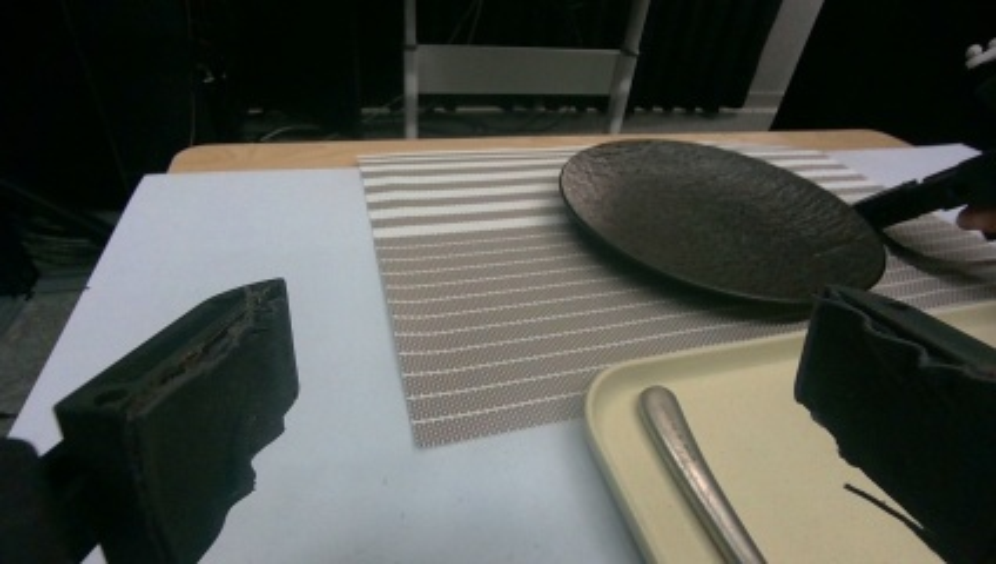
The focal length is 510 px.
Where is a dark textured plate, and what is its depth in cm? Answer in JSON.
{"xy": [701, 210], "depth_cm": 36.1}
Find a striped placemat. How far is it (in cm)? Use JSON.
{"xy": [525, 311], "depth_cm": 27.0}
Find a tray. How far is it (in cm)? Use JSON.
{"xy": [769, 452], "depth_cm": 21.0}
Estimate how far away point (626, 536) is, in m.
0.180
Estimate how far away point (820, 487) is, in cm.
19.9
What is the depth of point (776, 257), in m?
0.320
